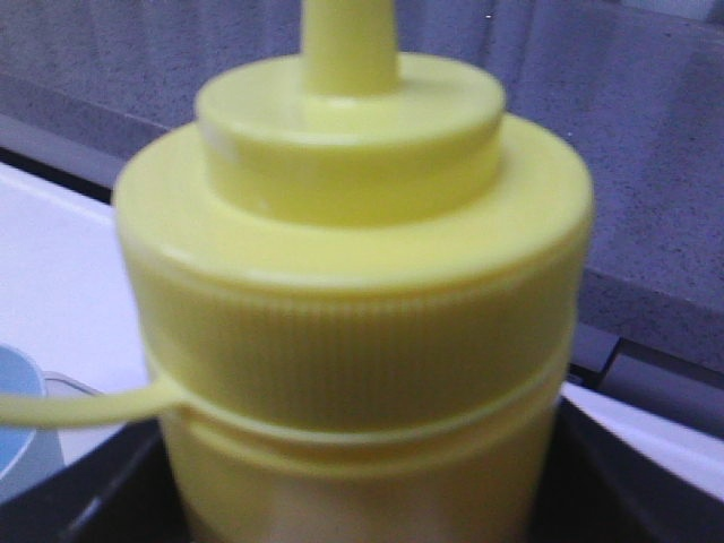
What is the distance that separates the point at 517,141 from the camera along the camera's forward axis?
0.254ft

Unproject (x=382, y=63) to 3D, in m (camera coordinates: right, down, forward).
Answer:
(0.003, -0.023, 0.065)

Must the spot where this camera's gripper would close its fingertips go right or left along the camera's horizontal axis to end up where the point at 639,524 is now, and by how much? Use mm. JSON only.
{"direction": "right", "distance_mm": 29}

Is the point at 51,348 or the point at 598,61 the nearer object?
the point at 51,348

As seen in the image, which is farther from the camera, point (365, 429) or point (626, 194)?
point (626, 194)

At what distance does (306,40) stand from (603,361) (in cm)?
35.3

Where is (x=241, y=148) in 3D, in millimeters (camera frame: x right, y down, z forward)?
(-12, -12, 59)

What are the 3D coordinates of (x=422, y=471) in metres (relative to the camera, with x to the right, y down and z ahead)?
(0.007, 0.024, 0.063)

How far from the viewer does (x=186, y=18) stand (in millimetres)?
569

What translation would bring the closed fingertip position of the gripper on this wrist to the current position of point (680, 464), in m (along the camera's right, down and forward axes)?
(0.183, 0.087, 0.209)

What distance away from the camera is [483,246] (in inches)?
2.24

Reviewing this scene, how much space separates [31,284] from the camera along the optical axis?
15.83 inches

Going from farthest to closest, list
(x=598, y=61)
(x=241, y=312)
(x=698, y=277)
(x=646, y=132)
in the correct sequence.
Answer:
(x=598, y=61)
(x=646, y=132)
(x=698, y=277)
(x=241, y=312)

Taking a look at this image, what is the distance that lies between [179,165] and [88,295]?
0.369m

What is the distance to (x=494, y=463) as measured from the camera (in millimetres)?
69

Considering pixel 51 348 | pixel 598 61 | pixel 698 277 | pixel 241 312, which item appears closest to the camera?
pixel 241 312

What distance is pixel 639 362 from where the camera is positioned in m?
0.350

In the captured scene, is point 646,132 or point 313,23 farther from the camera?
point 646,132

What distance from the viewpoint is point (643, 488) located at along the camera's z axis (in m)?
0.068

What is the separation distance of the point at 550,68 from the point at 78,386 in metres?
0.490

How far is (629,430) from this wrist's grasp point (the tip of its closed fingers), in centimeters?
28.6

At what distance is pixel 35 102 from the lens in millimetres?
446

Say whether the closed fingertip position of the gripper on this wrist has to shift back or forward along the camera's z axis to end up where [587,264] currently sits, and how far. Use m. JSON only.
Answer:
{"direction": "forward", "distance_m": 0.194}

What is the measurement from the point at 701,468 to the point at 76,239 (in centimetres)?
45.8

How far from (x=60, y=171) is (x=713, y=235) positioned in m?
0.512

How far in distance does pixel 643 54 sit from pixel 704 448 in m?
0.440

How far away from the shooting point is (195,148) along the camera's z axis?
3.03 inches
